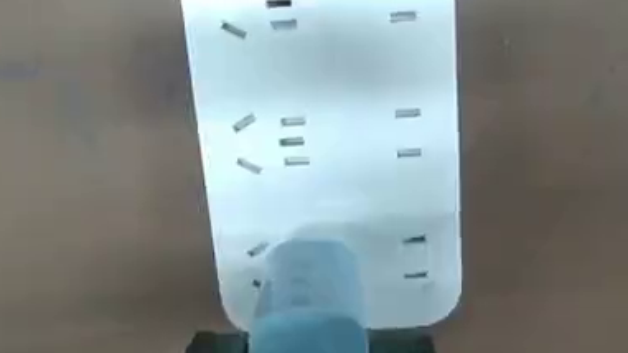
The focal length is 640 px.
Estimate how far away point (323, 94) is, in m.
0.194
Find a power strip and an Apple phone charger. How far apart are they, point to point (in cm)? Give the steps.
Power strip: pixel (312, 10), depth ≈ 18.8 cm
Apple phone charger: pixel (305, 332), depth ≈ 12.9 cm
Offset across the image ≈ 7.9 cm
Depth offset = 18.8 - 12.9 = 5.9 cm
Distance = √(offset across the image² + depth offset²) = √(7.9² + 5.9²) = 9.9 cm
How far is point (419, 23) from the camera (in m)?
0.189
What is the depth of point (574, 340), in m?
0.245
